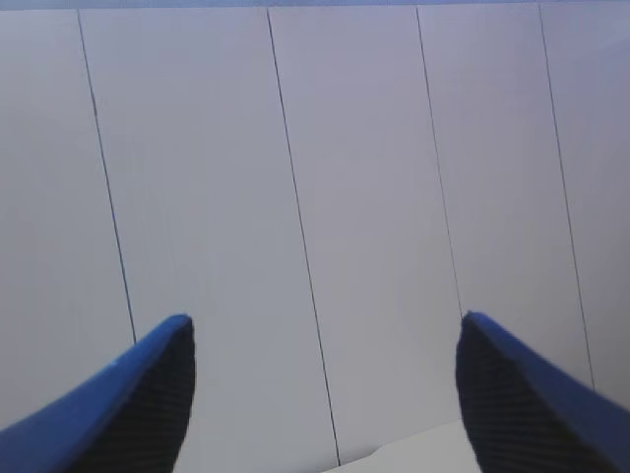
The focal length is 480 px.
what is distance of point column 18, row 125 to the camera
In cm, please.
approx. 93 cm
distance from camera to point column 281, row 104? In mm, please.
approx. 1112 mm
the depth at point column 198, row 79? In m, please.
approx. 1.05 m
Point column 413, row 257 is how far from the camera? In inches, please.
approx. 49 in
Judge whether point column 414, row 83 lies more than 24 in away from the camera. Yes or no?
yes
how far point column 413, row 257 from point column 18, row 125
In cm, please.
approx. 92 cm
